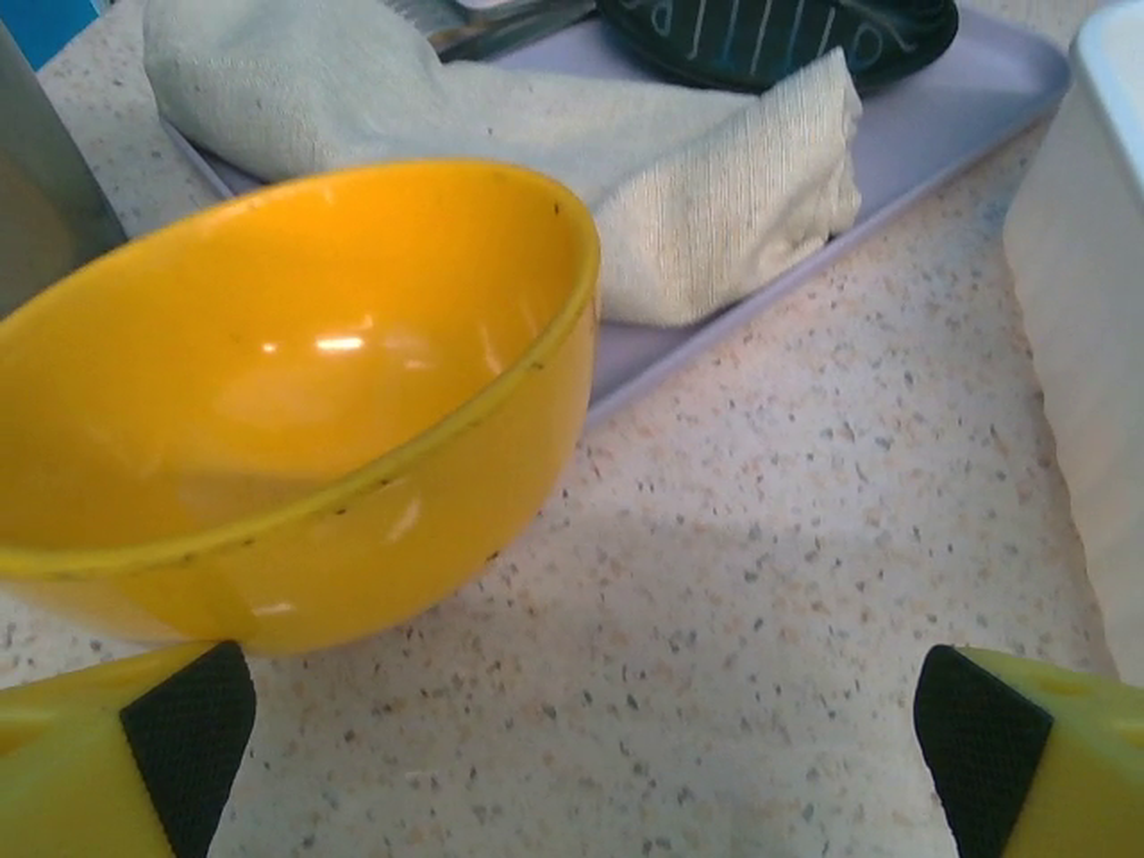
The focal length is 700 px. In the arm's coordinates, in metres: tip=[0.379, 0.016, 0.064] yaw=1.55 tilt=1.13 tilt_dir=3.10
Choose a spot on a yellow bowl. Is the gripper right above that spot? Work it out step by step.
Yellow bowl: at (304, 412)
Where the gripper would land: (572, 770)
Error right in the picture: about -0.063 m
Error up in the picture: about 0.071 m
Picture right, in the arm's axes = (cos(yaw), sin(yaw)) = (cos(1.55), sin(1.55)) = (0.021, 1.000)
Picture up, in the arm's axes = (-sin(yaw), cos(yaw)) = (-1.000, 0.021)
Move = error right * picture right + error up * picture up = -0.063 * (0.021, 1.000) + 0.071 * (-1.000, 0.021) = (-0.072, -0.062) m
Goal = tip + move = (0.379, 0.016) + (-0.072, -0.062) = (0.307, -0.046) m
Distance to move = sqrt((-0.072)^2 + (-0.062)^2) = 0.095 m
Lined up (within 0.02 m)? 0.095 >= 0.02, so no
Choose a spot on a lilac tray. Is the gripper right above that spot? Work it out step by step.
Lilac tray: at (966, 90)
Where the gripper would land: (572, 770)
Error right in the picture: about 0.157 m
Error up in the picture: about 0.251 m
Picture right, in the arm's axes = (cos(yaw), sin(yaw)) = (cos(1.55), sin(1.55)) = (0.021, 1.000)
Picture up, in the arm's axes = (-sin(yaw), cos(yaw)) = (-1.000, 0.021)
Move = error right * picture right + error up * picture up = 0.157 * (0.021, 1.000) + 0.251 * (-1.000, 0.021) = (-0.248, 0.162) m
Goal = tip + move = (0.379, 0.016) + (-0.248, 0.162) = (0.131, 0.178) m
Distance to move = sqrt((-0.248)^2 + 0.162^2) = 0.296 m
Lined up (within 0.02 m)? 0.296 >= 0.02, so no
